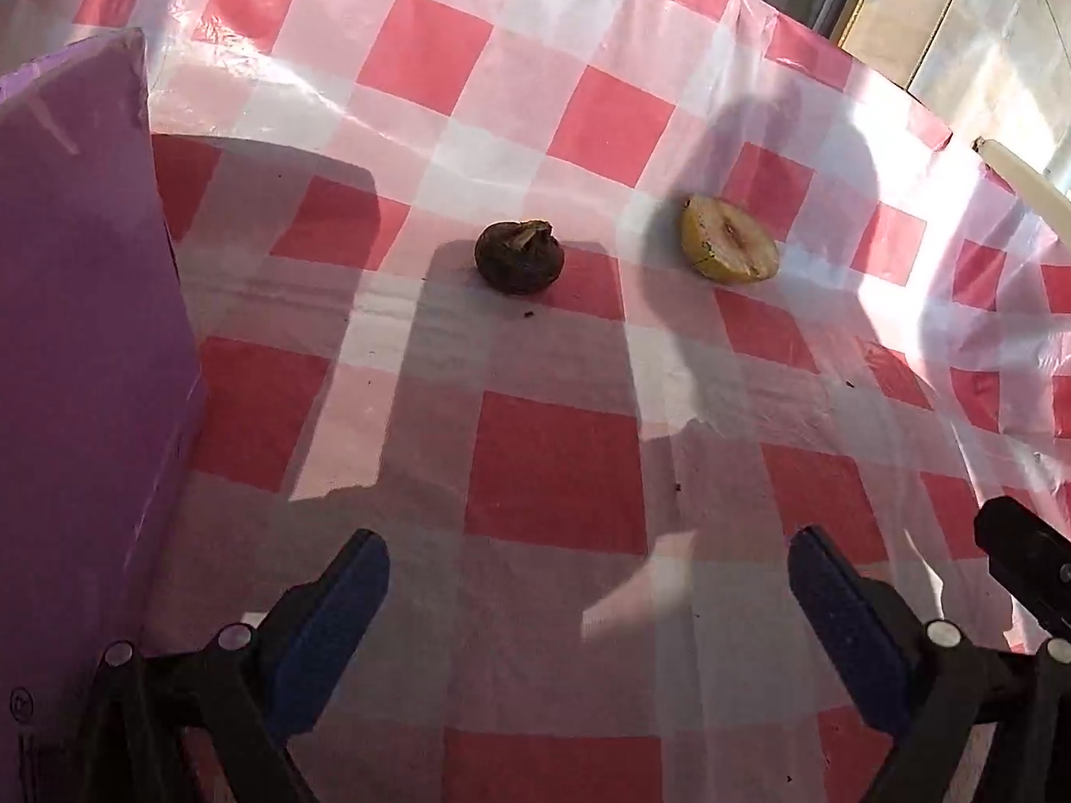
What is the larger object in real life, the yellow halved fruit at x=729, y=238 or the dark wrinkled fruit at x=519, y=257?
yellow halved fruit
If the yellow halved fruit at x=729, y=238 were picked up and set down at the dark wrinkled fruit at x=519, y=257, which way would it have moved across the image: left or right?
left
